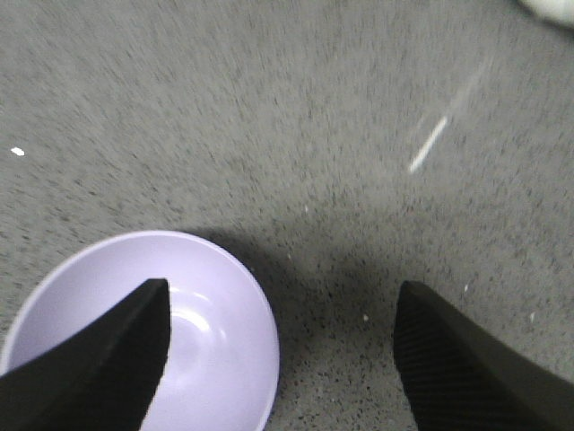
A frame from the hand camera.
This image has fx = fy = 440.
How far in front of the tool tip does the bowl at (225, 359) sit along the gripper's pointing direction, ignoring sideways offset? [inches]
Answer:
Looks like 4.3 in.
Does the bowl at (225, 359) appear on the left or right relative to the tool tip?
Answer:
Looks like left.
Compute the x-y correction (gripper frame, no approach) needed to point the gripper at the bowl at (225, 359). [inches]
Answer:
It's 1.4 in left and 4.3 in down in the gripper's frame.
